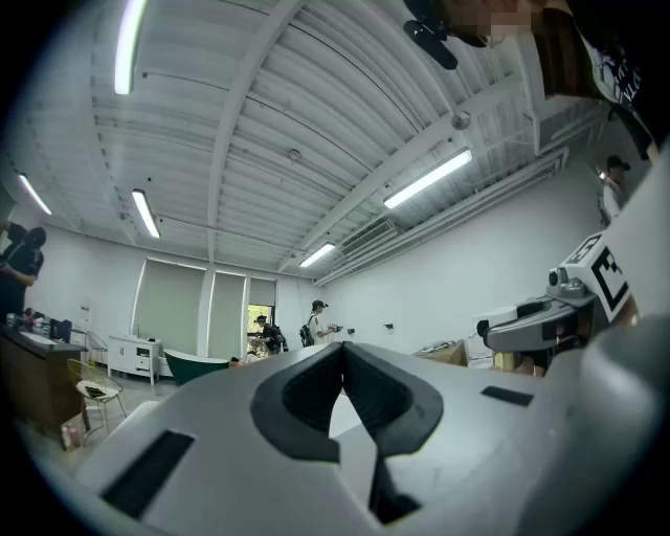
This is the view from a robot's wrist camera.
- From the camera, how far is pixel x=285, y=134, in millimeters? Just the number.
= 1257
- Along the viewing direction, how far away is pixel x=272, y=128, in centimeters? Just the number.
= 117.7
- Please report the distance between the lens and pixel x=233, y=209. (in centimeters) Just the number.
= 210.3
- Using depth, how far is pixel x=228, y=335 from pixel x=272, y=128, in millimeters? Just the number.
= 3958
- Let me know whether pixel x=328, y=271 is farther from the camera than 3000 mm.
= yes
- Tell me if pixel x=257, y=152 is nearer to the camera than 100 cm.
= no
